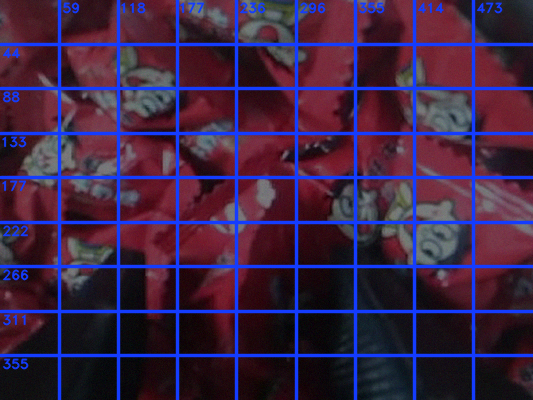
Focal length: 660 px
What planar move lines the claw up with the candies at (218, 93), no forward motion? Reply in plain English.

I'd say 0.1 inches to the left and 1.4 inches up.

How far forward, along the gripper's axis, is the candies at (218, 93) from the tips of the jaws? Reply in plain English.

Close to 0.4 inches.

